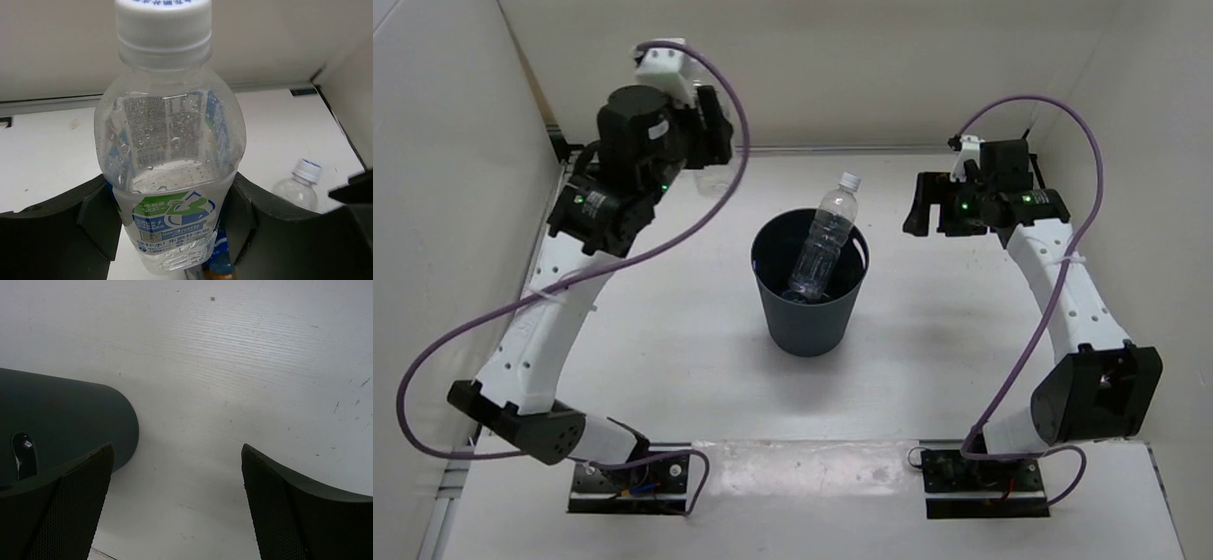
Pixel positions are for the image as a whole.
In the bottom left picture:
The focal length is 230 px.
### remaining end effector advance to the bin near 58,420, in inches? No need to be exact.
About 2 in.

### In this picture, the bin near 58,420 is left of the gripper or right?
Left.

